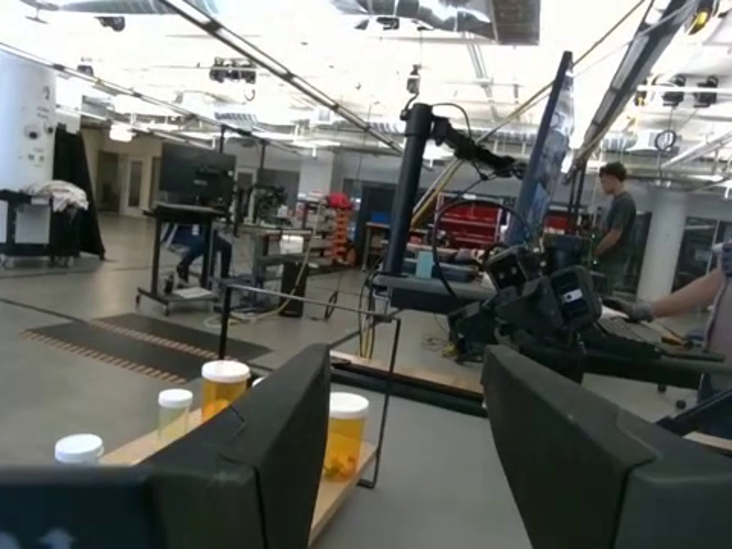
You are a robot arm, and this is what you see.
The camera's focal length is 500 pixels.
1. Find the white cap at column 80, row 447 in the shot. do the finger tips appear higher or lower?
higher
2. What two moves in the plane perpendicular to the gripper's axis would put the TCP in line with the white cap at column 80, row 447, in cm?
left 22.2 centimeters, down 18.5 centimeters
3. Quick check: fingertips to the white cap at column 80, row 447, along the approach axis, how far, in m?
0.201 meters
